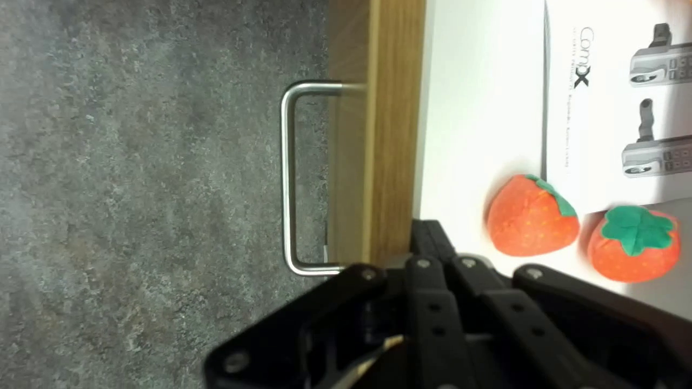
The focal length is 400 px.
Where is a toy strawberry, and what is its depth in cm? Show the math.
Pixel: (635, 236)
Endpoints: (633, 206), (633, 282)
Span in pixels = 282 - 206 = 76 px
Actual span: about 5.6 cm
Depth = focal length * actual span / span in pixels = 400 * 5.6 / 76 = 29.5 cm
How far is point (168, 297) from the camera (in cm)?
104.8
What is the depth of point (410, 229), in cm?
14.8
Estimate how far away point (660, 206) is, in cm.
30.6
